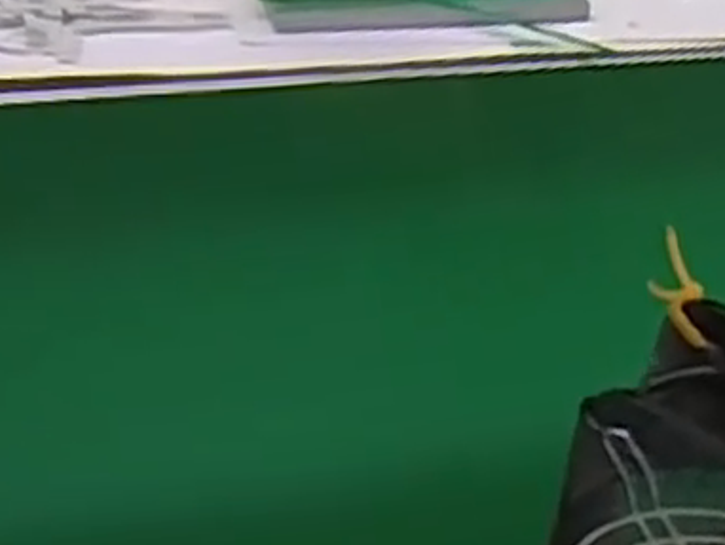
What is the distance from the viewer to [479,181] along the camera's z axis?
4.062 feet

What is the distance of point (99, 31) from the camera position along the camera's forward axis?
0.762m

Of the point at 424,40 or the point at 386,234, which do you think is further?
the point at 386,234

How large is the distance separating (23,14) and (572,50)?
31.0 cm

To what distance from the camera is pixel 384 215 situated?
4.057 ft

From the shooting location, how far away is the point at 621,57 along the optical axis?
77.8 centimetres

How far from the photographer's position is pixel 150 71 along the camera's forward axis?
0.749 meters

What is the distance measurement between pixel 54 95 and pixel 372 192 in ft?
1.761

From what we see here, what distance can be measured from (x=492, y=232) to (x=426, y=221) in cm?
6.4

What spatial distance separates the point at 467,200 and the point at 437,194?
29 millimetres

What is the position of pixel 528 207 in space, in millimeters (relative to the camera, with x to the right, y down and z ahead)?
(155, -60, 1243)

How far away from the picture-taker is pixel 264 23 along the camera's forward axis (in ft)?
2.568

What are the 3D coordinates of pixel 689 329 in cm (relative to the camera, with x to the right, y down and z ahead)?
(9.1, 1.6, 36.6)

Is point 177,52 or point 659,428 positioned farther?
point 177,52

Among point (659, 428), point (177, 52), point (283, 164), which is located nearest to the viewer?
point (659, 428)

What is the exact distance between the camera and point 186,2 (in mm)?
788

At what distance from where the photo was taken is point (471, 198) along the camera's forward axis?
1.241 meters

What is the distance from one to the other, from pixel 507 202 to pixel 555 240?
0.058 m

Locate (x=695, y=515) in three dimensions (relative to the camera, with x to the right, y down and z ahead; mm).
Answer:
(84, 61, 332)

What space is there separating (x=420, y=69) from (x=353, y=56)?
0.039 metres

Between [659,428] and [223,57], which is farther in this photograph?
[223,57]

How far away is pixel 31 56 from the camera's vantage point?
739 millimetres

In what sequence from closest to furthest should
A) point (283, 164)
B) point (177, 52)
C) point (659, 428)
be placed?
1. point (659, 428)
2. point (177, 52)
3. point (283, 164)
